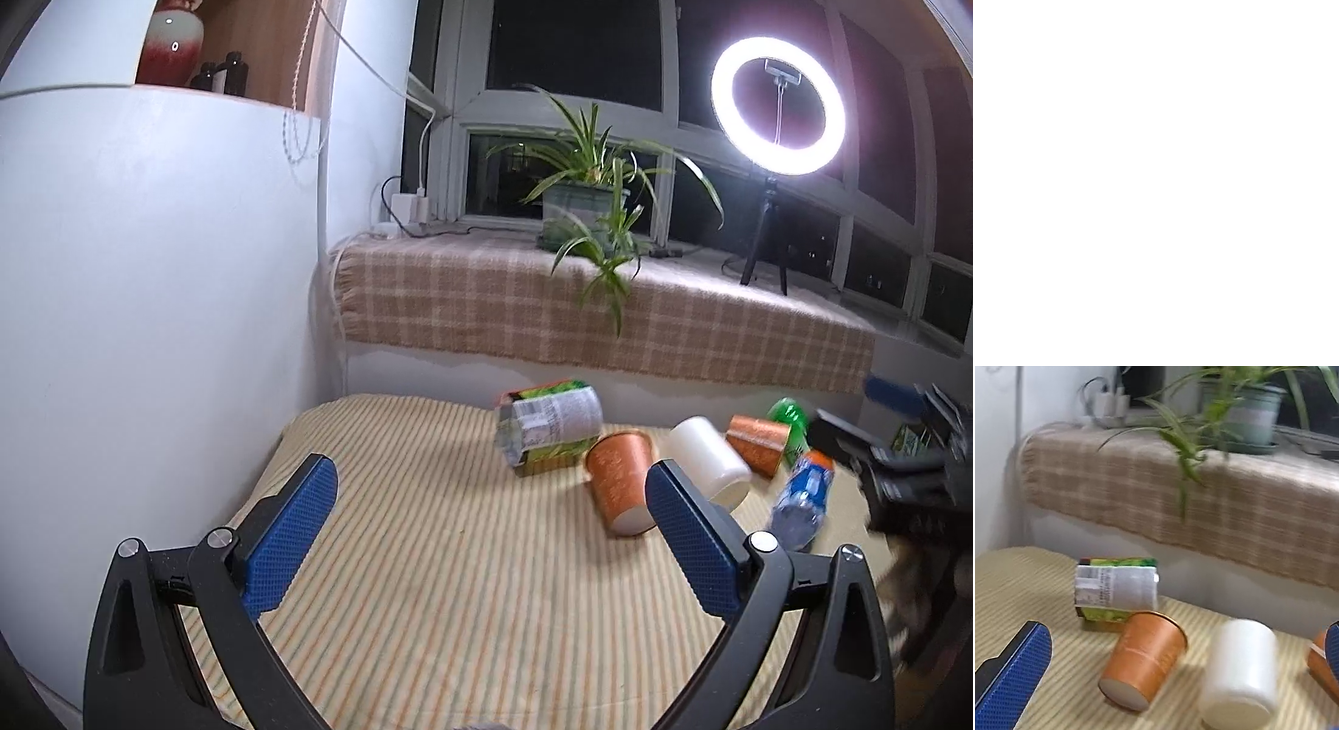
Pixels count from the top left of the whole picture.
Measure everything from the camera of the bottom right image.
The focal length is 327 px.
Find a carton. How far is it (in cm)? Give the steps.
Location: (1116, 595)
Endpoints: (1116, 559), (1116, 622)
Span in the image = 622 - 559 = 63 px
Actual span ≈ 7.4 cm
Distance from the camera = focal length × actual span / span in the image = 327 × 7.4 / 63 = 38.4 cm
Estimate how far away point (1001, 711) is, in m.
0.067
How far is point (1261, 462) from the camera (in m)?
0.461
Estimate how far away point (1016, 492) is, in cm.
58.3
